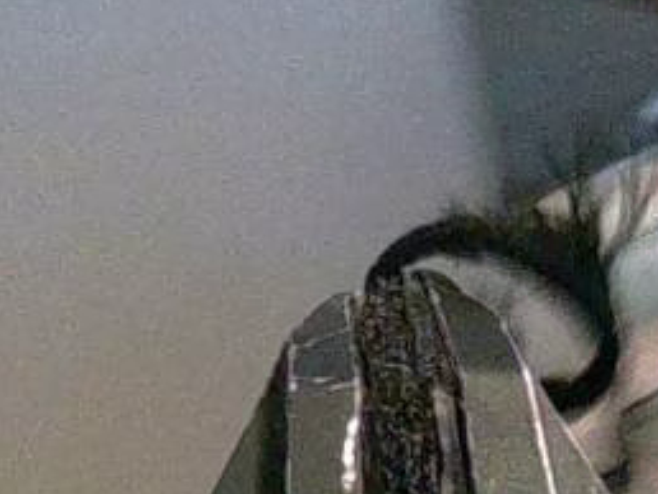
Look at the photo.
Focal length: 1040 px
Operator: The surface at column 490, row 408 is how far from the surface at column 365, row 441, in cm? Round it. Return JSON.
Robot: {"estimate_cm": 1}
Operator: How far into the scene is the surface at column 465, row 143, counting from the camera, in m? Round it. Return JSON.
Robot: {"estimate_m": 0.85}
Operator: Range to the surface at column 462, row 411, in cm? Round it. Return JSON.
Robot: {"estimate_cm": 8}
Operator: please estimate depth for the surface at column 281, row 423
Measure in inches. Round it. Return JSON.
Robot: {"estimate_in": 3}
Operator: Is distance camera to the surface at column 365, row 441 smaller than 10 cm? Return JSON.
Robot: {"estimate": true}
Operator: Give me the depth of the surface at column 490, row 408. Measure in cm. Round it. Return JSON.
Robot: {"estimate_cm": 8}
